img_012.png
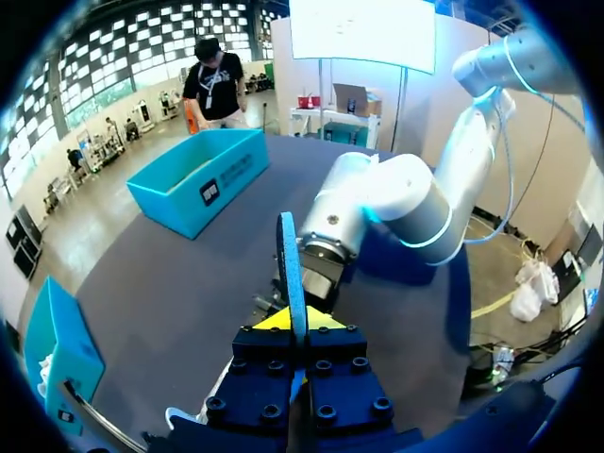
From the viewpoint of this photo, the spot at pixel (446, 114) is 118cm away.
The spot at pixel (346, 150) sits 74cm from the camera.
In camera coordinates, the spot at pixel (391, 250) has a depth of 40cm.
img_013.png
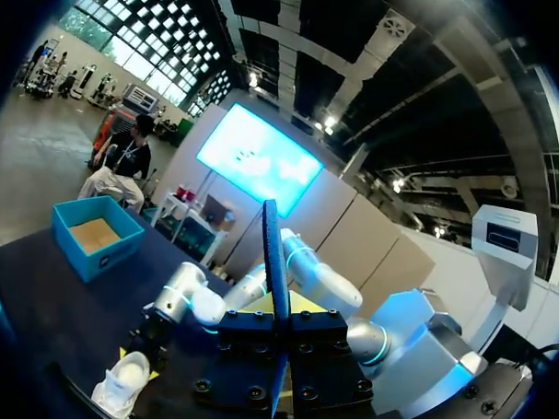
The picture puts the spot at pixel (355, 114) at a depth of 521cm.
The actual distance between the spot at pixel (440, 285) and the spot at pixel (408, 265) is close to 56cm.
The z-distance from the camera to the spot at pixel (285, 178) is 178cm.
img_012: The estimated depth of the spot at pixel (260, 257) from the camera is 40cm.
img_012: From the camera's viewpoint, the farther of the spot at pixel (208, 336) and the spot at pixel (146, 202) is the spot at pixel (146, 202).
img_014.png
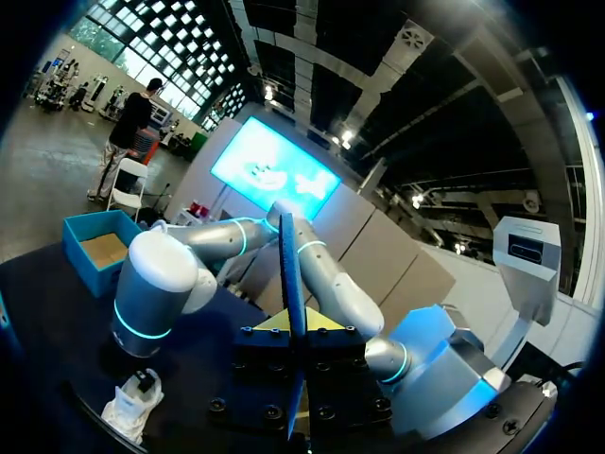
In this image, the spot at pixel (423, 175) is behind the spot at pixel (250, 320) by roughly 447cm.
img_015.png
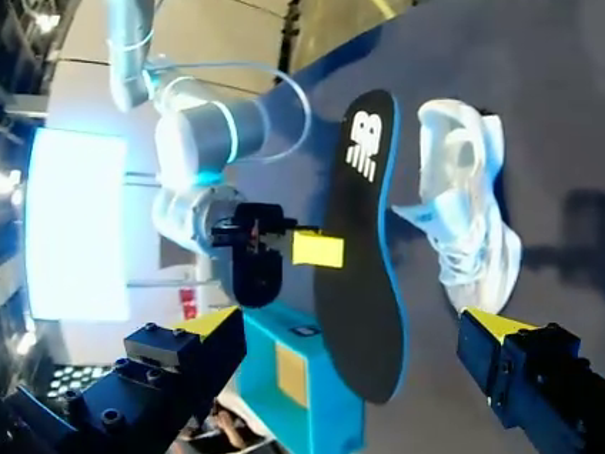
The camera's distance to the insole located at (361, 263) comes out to 22cm.
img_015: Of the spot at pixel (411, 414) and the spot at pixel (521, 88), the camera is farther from the spot at pixel (411, 414).
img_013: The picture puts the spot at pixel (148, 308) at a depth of 41cm.
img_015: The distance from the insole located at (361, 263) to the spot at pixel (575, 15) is 44cm.
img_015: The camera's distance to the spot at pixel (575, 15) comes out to 20cm.
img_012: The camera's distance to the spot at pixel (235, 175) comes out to 52cm.
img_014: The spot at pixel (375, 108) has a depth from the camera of 455cm.
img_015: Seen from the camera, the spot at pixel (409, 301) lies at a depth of 47cm.
